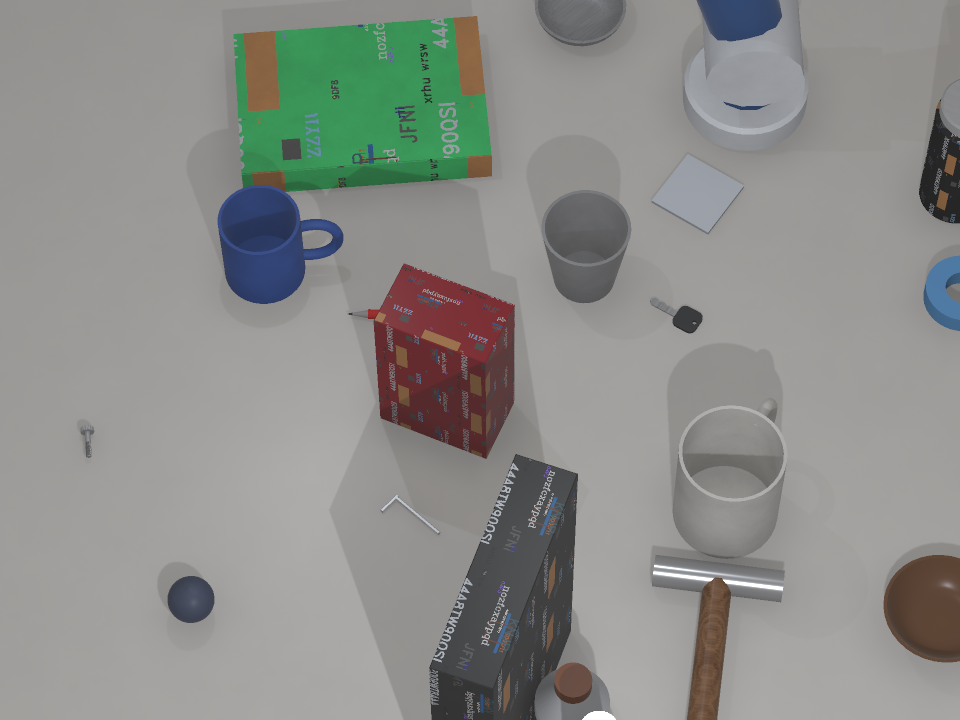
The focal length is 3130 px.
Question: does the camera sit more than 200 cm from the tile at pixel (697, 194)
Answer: Yes.

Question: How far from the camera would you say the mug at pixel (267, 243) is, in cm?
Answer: 283 cm.

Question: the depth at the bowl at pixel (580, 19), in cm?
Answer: 295 cm.

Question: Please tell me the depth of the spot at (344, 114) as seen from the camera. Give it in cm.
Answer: 286 cm.

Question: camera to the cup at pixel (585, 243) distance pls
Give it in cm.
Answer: 282 cm.

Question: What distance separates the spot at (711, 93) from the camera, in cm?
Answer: 287 cm.

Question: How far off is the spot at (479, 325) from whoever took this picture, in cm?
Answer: 260 cm.

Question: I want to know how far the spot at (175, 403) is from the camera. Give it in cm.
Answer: 276 cm.

